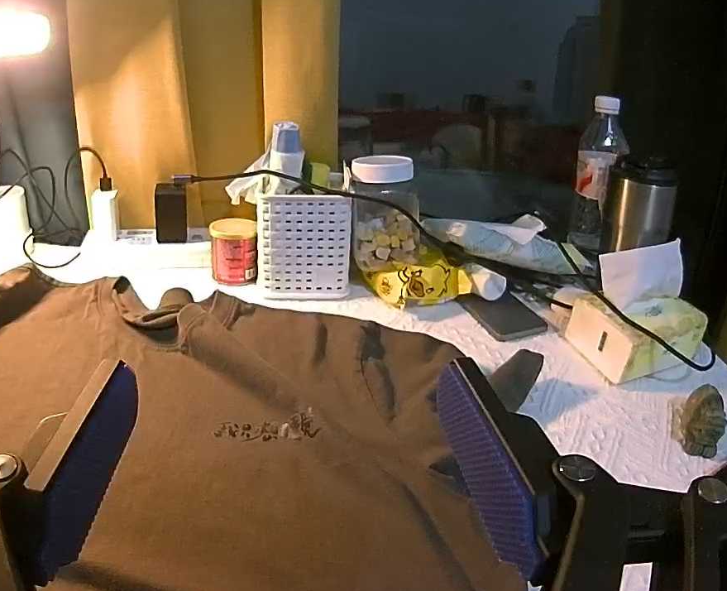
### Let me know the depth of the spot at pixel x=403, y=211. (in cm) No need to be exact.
50 centimeters, roughly.

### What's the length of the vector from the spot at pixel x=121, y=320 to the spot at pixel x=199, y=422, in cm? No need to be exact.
I get 17 centimeters.

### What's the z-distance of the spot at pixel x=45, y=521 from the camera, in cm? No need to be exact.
Depth: 6 centimeters.

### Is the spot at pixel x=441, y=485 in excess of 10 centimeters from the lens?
Yep

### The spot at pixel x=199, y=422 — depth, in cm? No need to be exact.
Roughly 35 centimeters.

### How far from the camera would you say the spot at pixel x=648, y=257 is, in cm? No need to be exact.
It's 42 centimeters away.

